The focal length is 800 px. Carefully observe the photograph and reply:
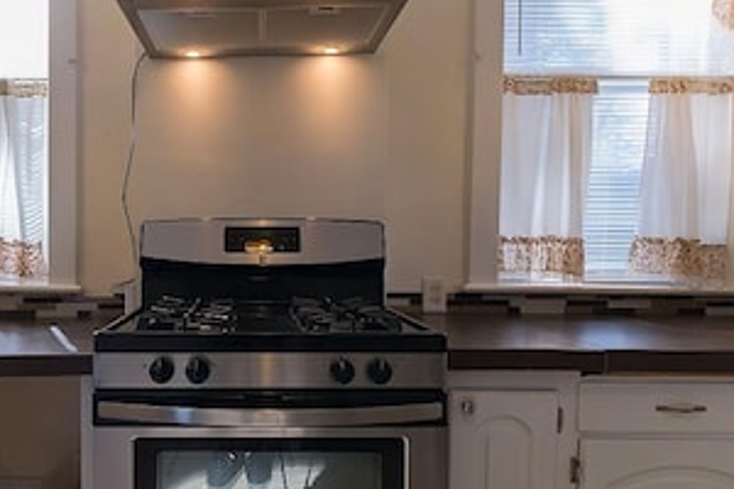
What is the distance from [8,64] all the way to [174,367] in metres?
1.51

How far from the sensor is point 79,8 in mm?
2647

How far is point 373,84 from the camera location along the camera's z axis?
8.23 ft

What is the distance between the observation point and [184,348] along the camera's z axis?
1.74 m

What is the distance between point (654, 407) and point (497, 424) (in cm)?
40

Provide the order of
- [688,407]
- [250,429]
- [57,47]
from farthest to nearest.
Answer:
1. [57,47]
2. [688,407]
3. [250,429]

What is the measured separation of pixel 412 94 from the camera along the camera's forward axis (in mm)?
2792

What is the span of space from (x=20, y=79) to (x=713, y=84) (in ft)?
7.69

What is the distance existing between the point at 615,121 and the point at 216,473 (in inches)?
73.0

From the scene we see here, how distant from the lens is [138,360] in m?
1.73

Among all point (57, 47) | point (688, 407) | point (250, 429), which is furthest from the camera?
point (57, 47)

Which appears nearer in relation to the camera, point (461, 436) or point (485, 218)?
point (461, 436)

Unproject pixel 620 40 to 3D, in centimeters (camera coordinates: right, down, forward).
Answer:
(83, -68, 285)

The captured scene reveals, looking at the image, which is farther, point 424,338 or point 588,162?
point 588,162

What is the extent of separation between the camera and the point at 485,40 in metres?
2.78

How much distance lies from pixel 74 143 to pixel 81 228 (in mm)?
295

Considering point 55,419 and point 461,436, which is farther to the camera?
point 55,419

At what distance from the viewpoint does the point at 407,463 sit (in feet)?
5.90

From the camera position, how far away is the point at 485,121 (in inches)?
110

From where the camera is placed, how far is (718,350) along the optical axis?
2.09 metres

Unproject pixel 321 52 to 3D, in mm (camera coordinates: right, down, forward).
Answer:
(-149, -589, 2477)

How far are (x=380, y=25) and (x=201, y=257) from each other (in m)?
0.83

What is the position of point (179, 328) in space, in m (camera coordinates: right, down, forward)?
(-0.44, 0.20, 1.81)
